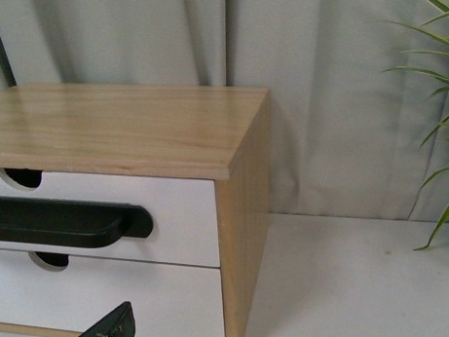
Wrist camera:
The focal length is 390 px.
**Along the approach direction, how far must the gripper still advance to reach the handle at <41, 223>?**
18.4 centimetres

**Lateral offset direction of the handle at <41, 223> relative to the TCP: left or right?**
left

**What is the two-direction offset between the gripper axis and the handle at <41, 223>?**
left by 17.5 centimetres, down by 8.0 centimetres

